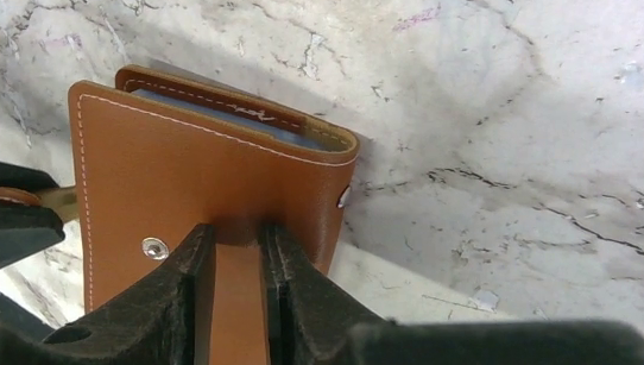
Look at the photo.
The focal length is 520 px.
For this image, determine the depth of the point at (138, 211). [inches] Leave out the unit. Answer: 5.9
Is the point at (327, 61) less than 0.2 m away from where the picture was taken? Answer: Yes.
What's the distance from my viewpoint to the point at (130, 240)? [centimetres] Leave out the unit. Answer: 15.6
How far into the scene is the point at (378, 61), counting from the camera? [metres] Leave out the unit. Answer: 0.123
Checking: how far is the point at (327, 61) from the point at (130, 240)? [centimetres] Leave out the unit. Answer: 8.3
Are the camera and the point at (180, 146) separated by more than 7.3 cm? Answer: Yes.
